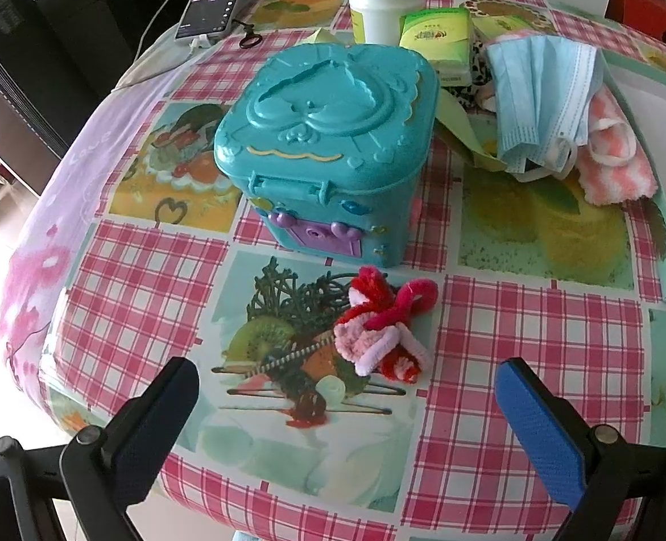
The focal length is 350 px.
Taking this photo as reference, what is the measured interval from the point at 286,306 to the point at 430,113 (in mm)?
116

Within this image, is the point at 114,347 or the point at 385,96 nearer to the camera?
the point at 385,96

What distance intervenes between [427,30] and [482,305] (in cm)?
17.3

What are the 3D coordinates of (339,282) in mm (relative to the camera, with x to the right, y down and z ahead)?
(3, 6, 182)

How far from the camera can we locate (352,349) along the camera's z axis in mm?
141

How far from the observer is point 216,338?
0.581ft

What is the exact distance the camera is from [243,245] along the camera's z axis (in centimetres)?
20.0

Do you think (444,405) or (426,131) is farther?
(444,405)

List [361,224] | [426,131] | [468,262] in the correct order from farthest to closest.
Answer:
[468,262] > [361,224] > [426,131]

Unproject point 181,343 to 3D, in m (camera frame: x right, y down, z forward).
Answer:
(-0.084, 0.041, 0.179)

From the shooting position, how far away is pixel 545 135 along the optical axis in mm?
147

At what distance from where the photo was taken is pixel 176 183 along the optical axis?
0.225m

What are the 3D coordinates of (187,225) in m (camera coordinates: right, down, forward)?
(-0.094, -0.029, 0.212)

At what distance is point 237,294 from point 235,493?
0.344ft

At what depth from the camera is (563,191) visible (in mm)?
178

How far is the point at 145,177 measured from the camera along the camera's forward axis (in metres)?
0.233

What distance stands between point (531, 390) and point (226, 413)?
0.136 meters

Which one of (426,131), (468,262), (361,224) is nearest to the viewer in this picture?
(426,131)

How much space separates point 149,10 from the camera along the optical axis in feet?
1.489

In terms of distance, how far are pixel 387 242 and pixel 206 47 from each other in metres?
0.341

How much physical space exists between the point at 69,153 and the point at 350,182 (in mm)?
347

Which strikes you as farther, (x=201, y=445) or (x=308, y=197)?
(x=201, y=445)

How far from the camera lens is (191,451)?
14.9 centimetres
